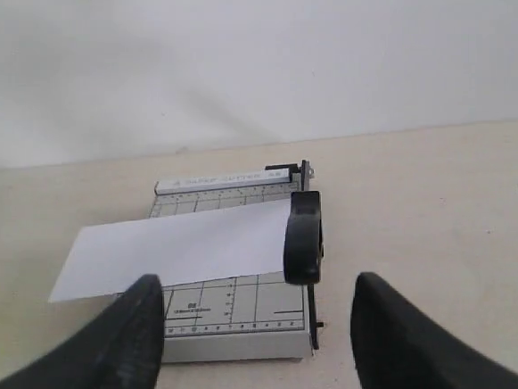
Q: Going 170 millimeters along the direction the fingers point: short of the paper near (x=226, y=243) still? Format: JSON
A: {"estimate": true}
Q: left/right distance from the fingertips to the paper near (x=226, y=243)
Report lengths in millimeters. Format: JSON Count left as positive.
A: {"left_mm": 29}
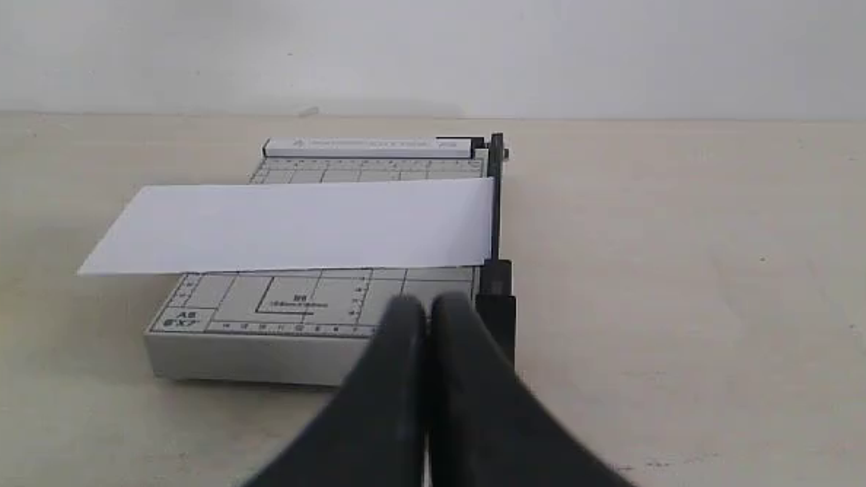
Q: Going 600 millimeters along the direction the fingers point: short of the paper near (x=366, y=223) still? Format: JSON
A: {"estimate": false}
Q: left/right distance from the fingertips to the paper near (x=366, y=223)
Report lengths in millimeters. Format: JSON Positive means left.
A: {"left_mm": 38}
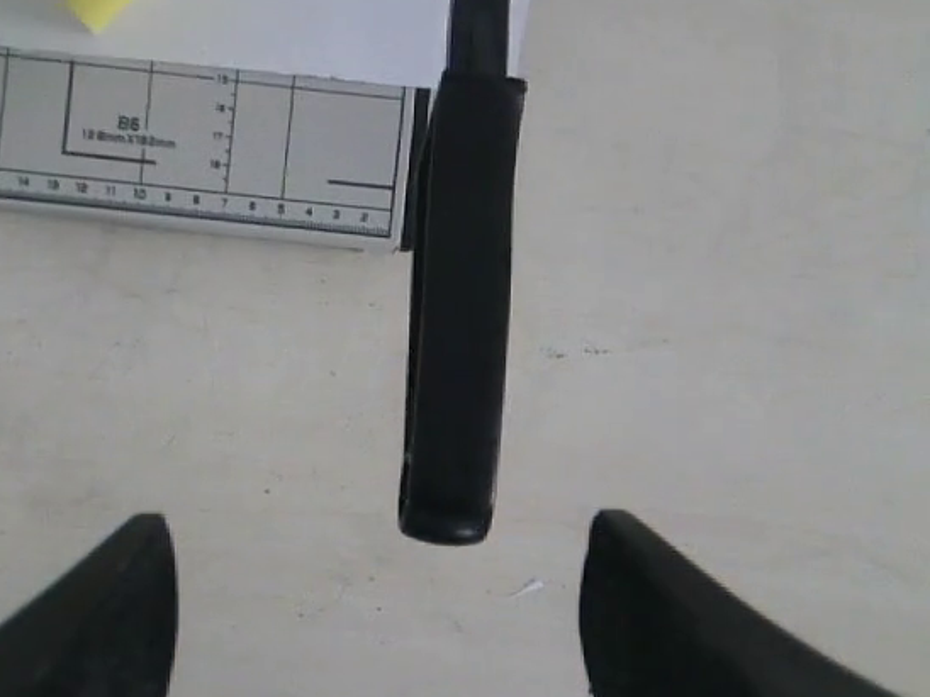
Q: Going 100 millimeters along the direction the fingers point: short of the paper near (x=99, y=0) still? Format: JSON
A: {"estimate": true}
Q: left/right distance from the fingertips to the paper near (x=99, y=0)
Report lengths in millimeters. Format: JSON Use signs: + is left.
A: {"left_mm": 92}
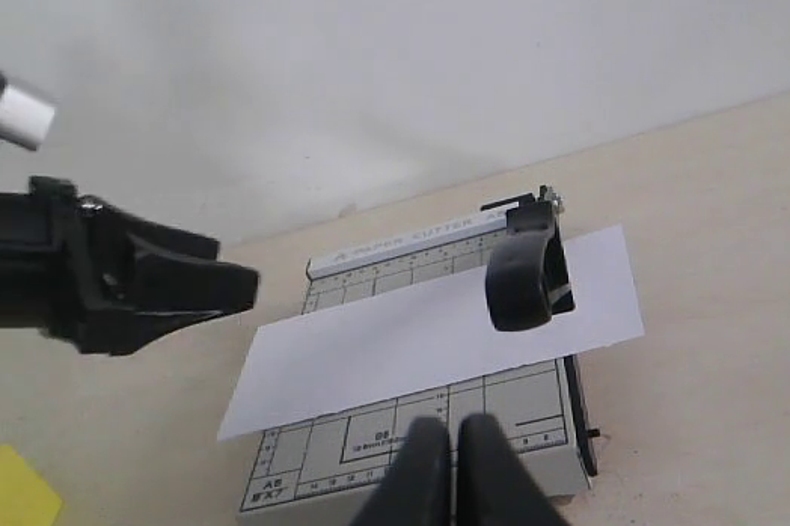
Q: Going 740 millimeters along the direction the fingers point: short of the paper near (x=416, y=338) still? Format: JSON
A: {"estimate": false}
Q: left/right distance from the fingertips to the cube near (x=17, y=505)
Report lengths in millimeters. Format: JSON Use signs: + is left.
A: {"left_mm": 261}
